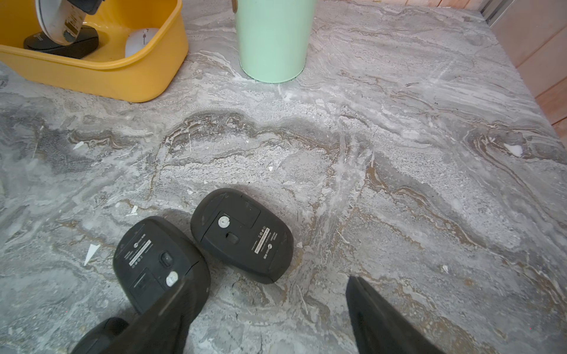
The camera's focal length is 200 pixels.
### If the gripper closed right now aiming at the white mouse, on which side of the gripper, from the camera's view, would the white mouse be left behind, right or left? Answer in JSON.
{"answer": "left"}

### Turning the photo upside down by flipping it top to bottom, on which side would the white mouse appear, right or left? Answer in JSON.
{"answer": "left"}

